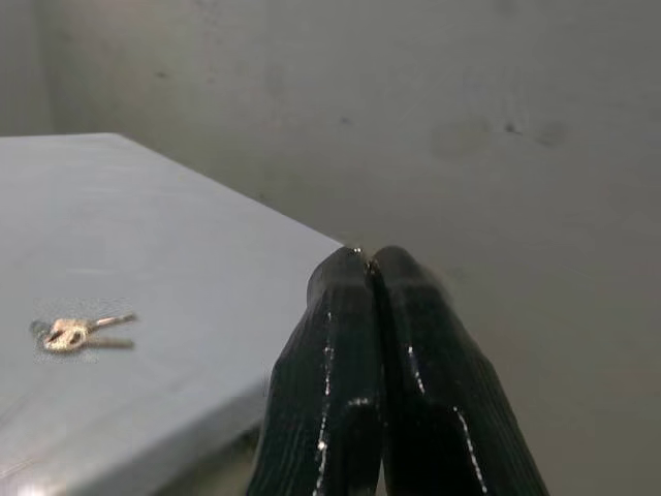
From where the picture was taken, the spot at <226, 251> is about 449 millimetres away.
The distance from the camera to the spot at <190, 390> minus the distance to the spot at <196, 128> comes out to -649 millimetres.
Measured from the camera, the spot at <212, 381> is 278 millimetres away.
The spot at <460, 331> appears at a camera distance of 67 millimetres.
